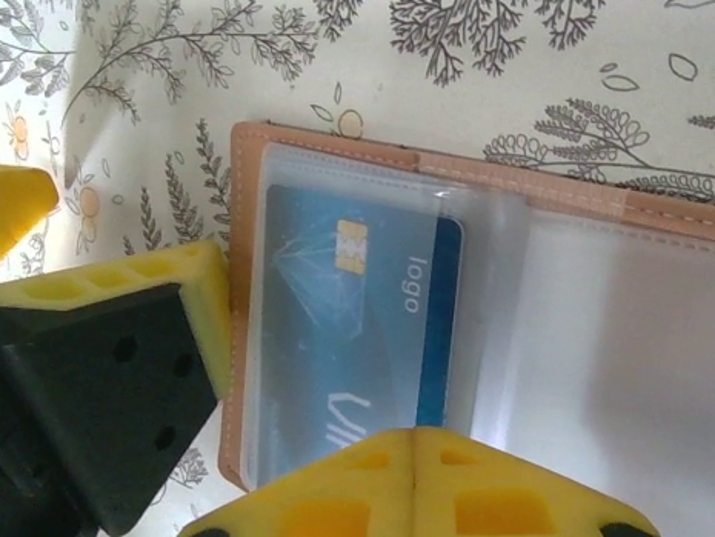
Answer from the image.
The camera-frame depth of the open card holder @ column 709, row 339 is 97 mm.
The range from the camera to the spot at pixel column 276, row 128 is 155 mm.
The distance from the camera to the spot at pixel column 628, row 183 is 101 mm.
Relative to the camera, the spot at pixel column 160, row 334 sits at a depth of 135 mm.
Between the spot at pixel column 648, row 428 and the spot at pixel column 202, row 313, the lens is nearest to the spot at pixel column 648, row 428.
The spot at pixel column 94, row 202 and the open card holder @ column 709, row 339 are 199 mm apart.
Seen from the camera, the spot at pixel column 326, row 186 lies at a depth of 134 mm.
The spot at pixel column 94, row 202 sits 220 mm from the camera.
